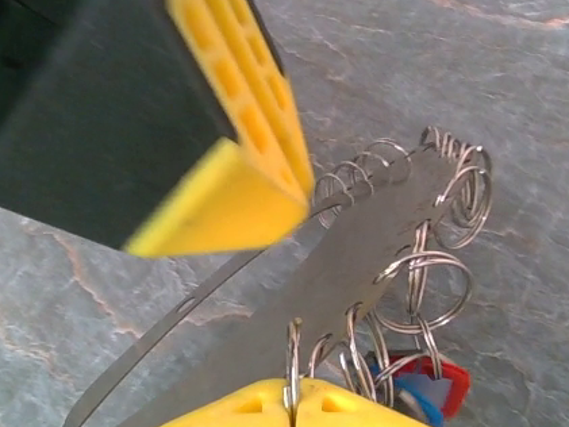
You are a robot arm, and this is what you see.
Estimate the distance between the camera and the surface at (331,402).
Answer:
Roughly 8.3 cm.
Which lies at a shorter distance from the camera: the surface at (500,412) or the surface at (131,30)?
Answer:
The surface at (131,30).
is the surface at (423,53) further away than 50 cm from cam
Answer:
No.
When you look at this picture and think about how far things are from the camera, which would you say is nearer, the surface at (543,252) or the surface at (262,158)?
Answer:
The surface at (262,158).
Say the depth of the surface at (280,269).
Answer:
Roughly 24.3 cm.
